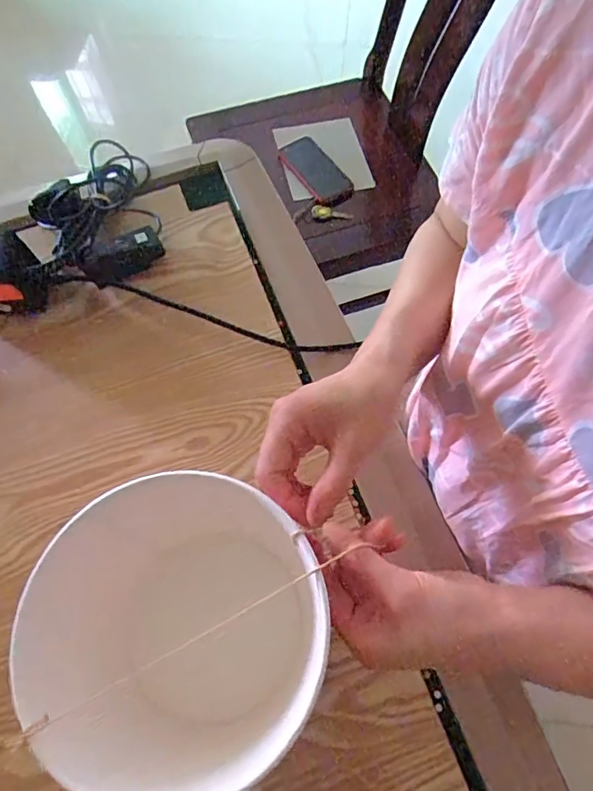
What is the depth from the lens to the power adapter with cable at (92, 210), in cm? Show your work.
Edges: (100, 139), (100, 283)
Real size parallel to the image plane ≈ 14.7 cm
Size in pixels = 283 − 139 = 144 px
Focal length ≈ 510 px
Depth = focal length × real size / size in pixels = 510 × 14.7 / 144 = 52.1 cm
